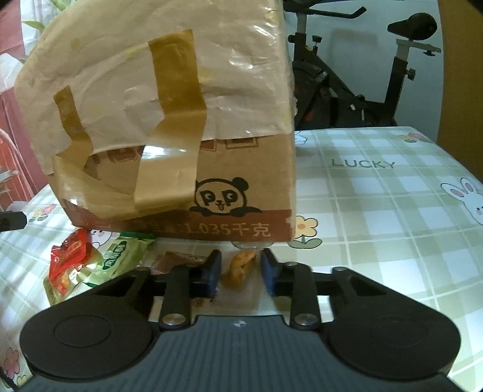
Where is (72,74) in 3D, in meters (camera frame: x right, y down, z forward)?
(-0.125, -0.094, 0.115)

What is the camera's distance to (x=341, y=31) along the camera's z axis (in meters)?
0.935

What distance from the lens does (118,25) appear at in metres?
0.092

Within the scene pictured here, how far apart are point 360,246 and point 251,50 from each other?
0.516 feet

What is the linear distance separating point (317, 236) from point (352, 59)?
130.7 centimetres

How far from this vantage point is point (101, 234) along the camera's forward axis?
0.758ft

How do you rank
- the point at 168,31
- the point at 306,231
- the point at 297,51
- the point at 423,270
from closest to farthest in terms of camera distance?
the point at 168,31
the point at 423,270
the point at 306,231
the point at 297,51

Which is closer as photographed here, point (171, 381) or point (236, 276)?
point (171, 381)

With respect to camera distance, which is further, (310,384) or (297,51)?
(297,51)

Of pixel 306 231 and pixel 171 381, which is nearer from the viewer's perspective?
pixel 171 381

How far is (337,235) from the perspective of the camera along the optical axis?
173mm

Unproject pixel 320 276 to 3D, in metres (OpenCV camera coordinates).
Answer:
(0.034, 0.033, 0.087)

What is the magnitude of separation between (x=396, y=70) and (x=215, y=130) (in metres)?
0.959

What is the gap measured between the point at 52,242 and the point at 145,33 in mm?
295

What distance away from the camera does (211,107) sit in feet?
0.393

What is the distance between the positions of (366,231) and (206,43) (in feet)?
0.595

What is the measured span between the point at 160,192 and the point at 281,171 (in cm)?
7.5

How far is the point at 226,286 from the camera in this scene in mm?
153

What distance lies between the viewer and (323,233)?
0.179 metres

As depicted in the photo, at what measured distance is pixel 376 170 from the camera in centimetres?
24.1

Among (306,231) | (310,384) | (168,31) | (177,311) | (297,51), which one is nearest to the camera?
(310,384)

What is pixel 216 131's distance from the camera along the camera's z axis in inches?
5.05

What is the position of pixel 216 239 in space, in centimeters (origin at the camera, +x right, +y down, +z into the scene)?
(-1.9, 3.4, 18.8)
